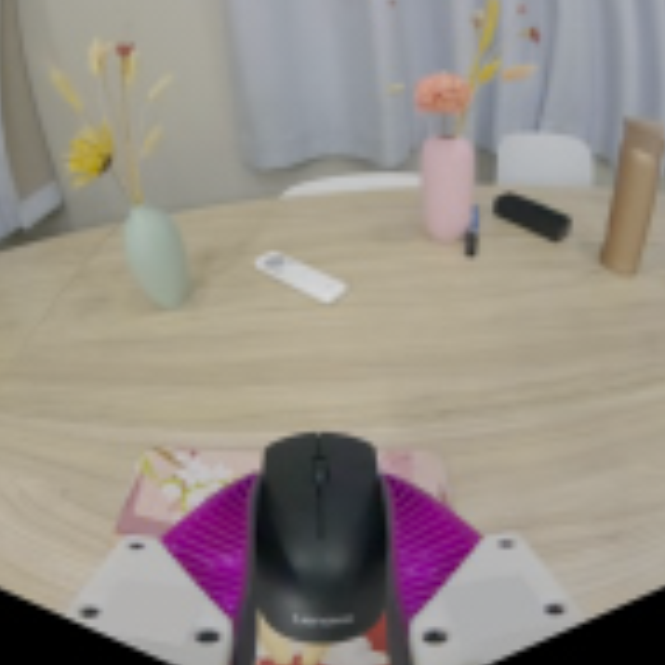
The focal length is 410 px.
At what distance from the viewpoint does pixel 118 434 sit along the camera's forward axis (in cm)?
34.3

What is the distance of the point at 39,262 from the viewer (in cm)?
67.7

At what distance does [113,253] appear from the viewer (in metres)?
0.640

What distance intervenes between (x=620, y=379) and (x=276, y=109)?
37.82 inches

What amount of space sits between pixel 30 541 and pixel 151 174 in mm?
1092

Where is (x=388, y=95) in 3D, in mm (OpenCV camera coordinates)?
(130, -549, 824)

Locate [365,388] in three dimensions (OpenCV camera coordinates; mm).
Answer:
(29, 50, 365)

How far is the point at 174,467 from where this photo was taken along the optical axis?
0.313 metres

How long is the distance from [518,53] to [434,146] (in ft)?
2.290

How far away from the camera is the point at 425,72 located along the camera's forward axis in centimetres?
87.9

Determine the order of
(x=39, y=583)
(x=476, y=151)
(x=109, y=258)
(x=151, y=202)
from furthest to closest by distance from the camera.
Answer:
(x=151, y=202) → (x=476, y=151) → (x=109, y=258) → (x=39, y=583)

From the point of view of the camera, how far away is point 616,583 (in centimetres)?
19.0

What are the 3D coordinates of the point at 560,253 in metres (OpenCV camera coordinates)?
(0.324, -0.111, 0.506)

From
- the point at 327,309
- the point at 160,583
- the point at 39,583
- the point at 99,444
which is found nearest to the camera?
the point at 160,583

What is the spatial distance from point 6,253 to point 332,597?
1.096m

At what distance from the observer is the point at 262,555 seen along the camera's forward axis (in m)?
0.115

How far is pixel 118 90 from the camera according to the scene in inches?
35.15

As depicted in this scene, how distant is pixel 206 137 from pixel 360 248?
0.739 m

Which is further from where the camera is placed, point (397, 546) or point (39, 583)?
point (39, 583)

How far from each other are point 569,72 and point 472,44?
0.346 m

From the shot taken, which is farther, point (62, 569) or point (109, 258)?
point (109, 258)

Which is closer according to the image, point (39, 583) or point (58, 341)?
point (39, 583)

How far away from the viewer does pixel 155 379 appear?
0.398m
